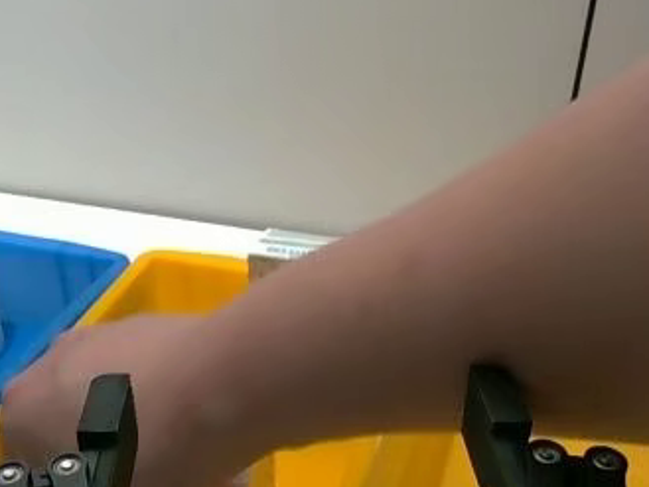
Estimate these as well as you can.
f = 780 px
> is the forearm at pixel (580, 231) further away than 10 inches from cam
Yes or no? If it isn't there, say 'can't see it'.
no
